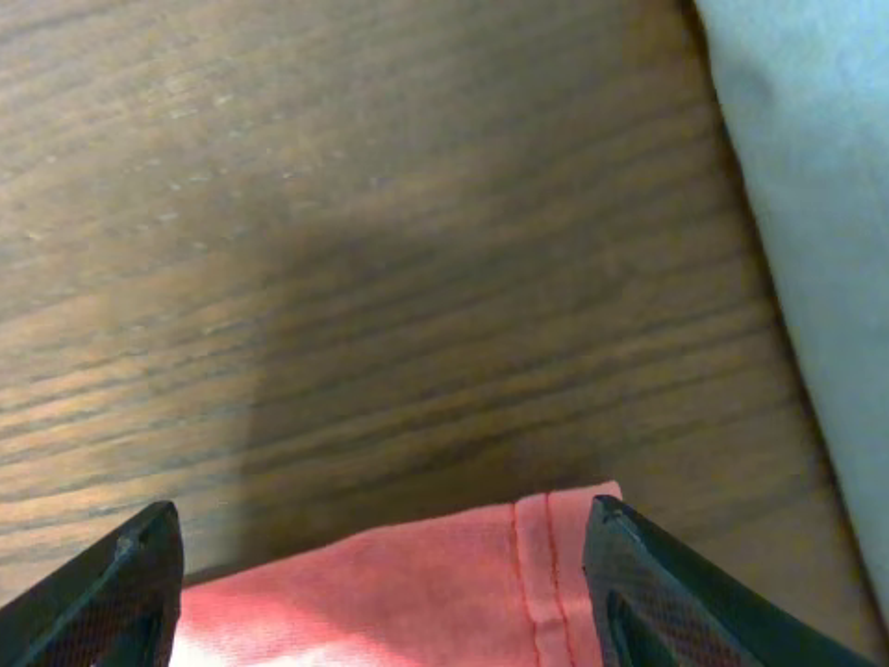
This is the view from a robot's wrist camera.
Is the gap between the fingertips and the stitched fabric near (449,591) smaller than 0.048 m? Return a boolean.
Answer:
True
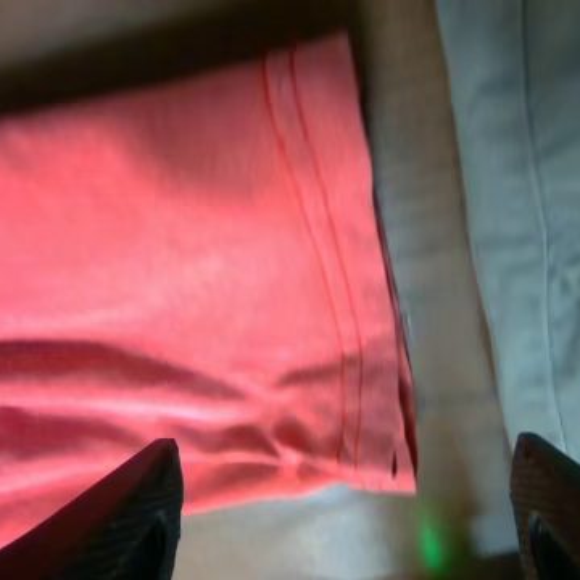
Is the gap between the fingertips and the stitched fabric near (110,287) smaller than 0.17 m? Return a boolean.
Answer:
True
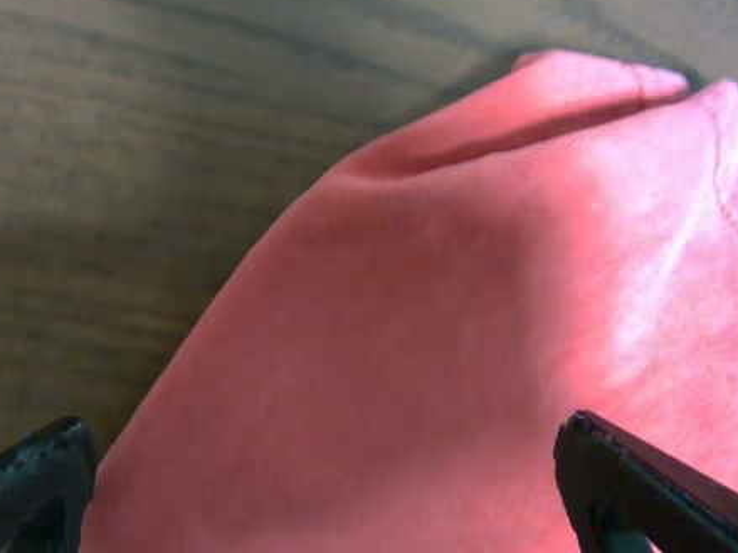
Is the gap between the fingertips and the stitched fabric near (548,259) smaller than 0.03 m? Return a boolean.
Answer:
False
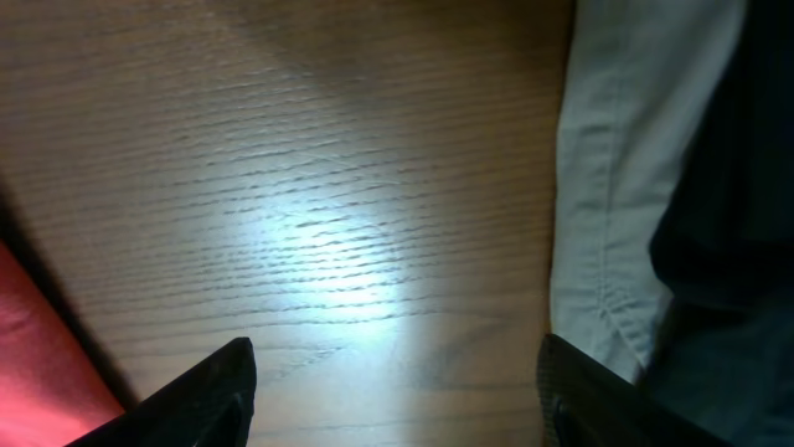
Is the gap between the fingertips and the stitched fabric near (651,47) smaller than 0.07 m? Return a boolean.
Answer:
False
